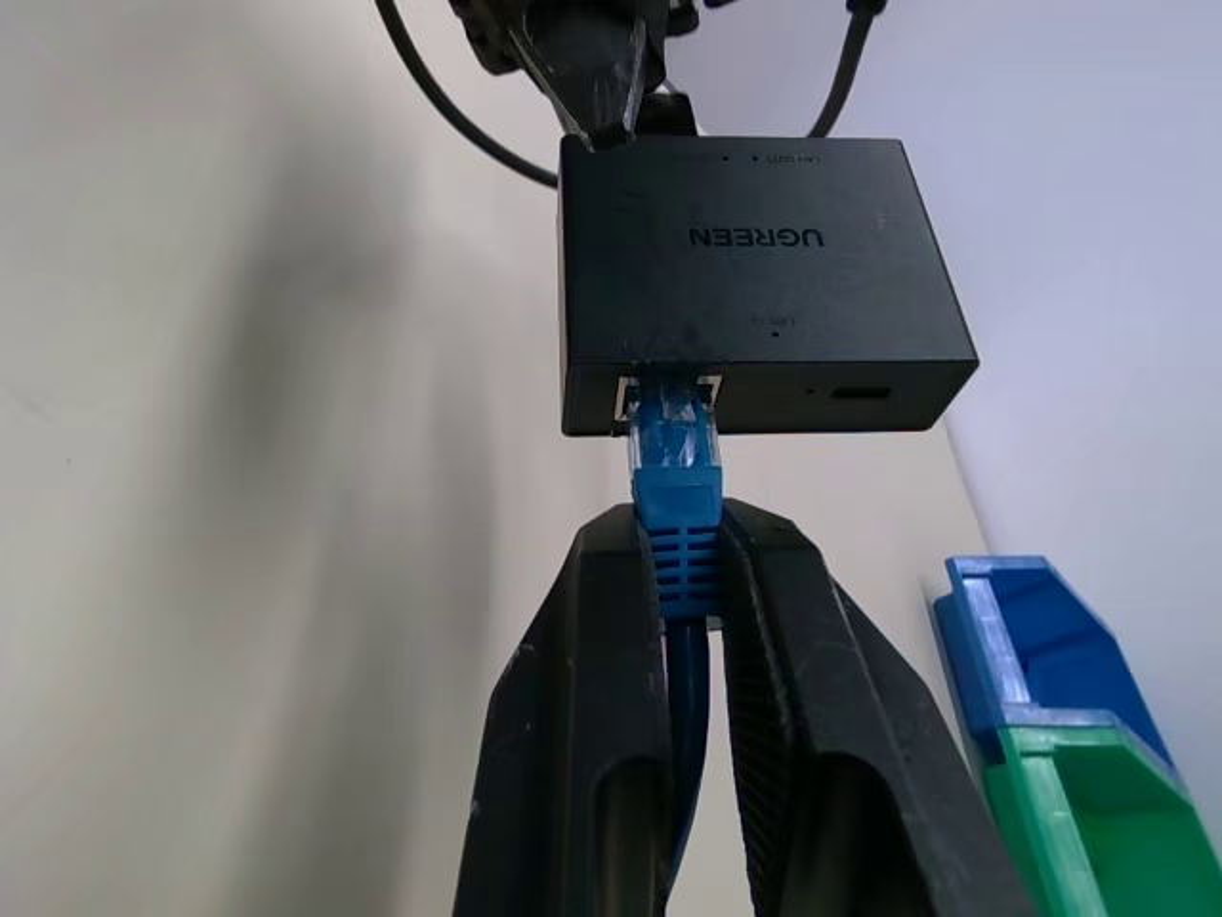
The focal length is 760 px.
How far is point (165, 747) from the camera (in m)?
0.150
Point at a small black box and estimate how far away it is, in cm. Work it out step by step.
Location: (774, 268)
Edges: (562, 286), (950, 282)
Size in the image = sqrt((950 - 562)**2 + (286 - 282)**2) = 388 px
Real size ~ 6.1 cm
Distance = focal length * real size / size in the image = 760 * 6.1 / 388 = 11.9 cm
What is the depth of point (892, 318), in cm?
11.1
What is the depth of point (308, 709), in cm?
17.4
